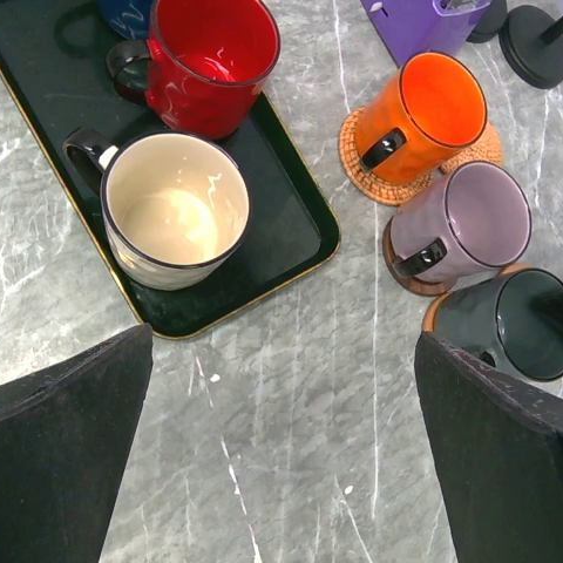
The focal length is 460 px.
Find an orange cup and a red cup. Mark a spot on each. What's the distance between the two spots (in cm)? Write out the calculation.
Orange cup: at (428, 114), depth ~ 43.0 cm
Red cup: at (212, 49), depth ~ 36.7 cm
Offset across the image ~ 19.3 cm
Depth offset = 43.0 - 36.7 = 6.3 cm
Straight-line distance = sqrt(offset across the image**2 + depth offset**2) = sqrt(19.3**2 + 6.3**2) = 20.3 cm
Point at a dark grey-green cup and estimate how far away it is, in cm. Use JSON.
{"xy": [488, 319], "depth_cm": 35.0}
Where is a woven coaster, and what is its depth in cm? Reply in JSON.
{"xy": [392, 194], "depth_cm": 44.2}
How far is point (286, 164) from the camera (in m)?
0.403
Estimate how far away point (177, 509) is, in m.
0.322
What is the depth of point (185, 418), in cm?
33.7
